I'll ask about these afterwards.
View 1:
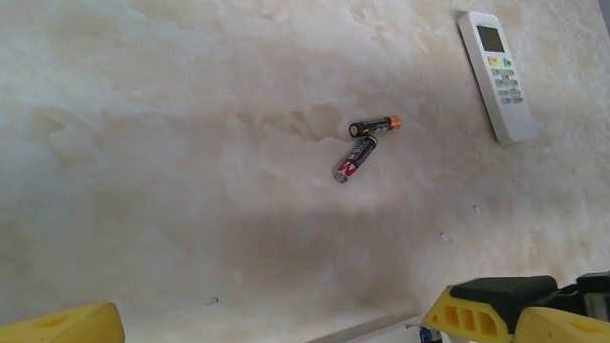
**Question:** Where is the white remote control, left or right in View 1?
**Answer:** right

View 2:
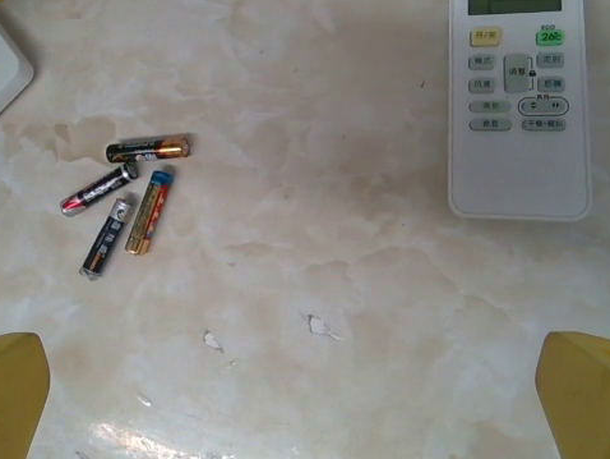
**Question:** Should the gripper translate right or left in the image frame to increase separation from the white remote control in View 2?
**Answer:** left

